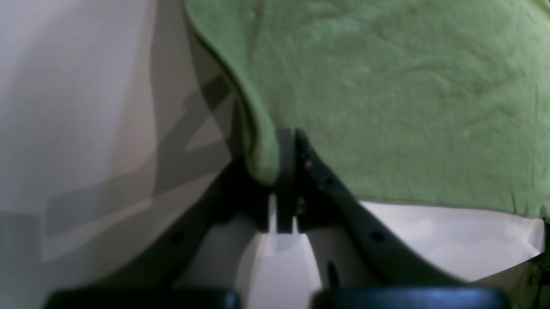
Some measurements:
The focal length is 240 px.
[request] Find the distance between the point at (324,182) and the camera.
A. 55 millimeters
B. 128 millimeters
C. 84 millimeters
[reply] C
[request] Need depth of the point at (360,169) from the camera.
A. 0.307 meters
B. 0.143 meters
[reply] B
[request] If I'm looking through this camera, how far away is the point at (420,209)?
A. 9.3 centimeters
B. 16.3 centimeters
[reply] B
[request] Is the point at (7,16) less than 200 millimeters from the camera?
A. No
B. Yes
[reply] B
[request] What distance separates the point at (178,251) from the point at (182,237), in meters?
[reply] 0.005 meters.
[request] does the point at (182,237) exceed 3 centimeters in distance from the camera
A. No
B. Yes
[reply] B
